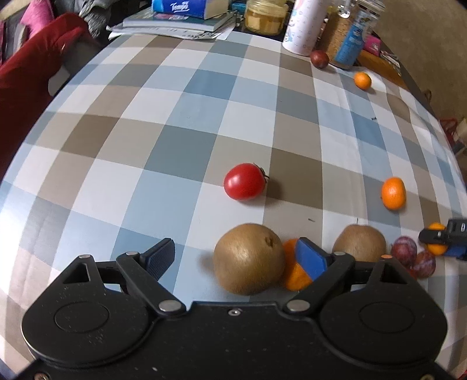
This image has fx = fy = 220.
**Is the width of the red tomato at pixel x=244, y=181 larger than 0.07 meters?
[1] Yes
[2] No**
[2] No

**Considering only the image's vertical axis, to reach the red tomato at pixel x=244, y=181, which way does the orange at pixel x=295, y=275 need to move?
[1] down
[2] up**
[2] up

